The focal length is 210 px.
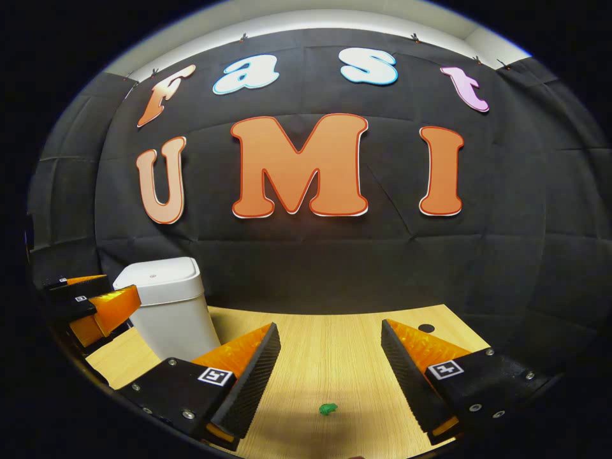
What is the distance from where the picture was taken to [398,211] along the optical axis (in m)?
0.580

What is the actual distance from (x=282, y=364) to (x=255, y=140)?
698 millimetres

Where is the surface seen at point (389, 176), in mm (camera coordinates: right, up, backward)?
(239, 178, -558)

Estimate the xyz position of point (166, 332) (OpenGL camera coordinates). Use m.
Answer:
(-0.329, -0.255, -0.345)

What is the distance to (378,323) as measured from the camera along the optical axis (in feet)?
1.985

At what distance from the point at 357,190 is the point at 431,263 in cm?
37.5

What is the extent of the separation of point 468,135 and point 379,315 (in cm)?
80.3

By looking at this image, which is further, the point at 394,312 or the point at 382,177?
the point at 394,312

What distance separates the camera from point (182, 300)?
371 millimetres

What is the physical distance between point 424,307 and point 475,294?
0.827 ft

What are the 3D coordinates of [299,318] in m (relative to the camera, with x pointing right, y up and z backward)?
(-0.024, -0.350, -0.675)

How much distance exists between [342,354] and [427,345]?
0.483 meters

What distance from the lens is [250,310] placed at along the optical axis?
70.9 centimetres

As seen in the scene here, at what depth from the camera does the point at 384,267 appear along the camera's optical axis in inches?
24.51

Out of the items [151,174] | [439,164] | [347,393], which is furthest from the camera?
[151,174]

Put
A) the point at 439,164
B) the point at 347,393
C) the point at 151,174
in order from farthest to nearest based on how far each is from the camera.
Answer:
the point at 151,174 > the point at 439,164 > the point at 347,393

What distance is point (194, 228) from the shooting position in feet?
2.108

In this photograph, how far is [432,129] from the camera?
504 millimetres

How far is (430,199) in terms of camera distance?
0.560m

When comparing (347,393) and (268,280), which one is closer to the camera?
(347,393)

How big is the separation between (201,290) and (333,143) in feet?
1.773

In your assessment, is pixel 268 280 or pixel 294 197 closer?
pixel 294 197

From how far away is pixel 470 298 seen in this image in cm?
61.9
